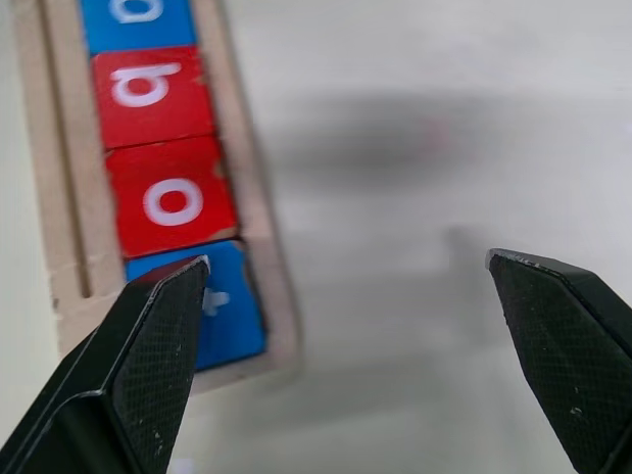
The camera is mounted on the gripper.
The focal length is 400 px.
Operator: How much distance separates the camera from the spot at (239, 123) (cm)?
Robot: 14.6
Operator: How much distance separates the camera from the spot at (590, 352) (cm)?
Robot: 6.7
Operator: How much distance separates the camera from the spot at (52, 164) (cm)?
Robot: 12.7
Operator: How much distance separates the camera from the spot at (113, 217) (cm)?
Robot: 12.6
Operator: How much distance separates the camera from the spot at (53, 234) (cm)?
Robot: 12.3
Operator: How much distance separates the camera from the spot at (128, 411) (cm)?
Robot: 6.0
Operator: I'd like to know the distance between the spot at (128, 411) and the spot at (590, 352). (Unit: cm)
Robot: 7.5
